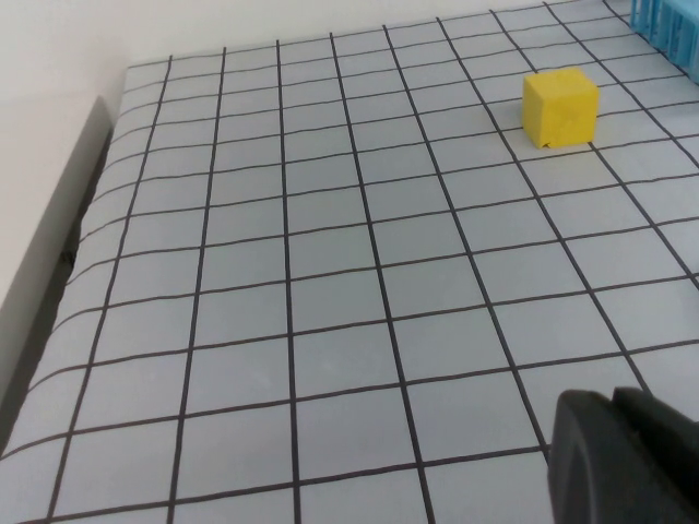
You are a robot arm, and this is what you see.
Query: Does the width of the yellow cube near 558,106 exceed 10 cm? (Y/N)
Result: N
